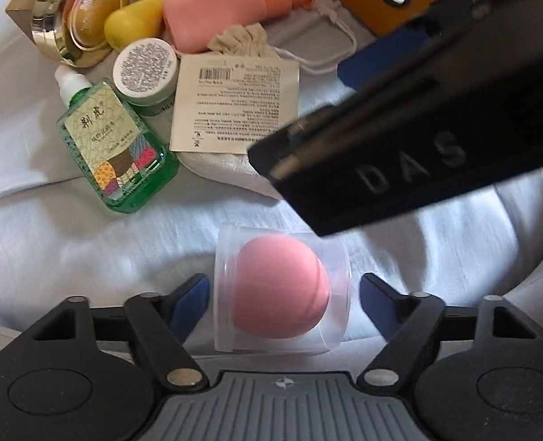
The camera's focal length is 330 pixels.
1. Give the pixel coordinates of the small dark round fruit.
no small dark round fruit in view
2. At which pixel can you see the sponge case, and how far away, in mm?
(282, 290), 128 millimeters
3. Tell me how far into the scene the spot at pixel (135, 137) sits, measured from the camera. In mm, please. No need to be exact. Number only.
165
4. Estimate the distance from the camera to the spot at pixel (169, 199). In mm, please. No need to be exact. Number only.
187
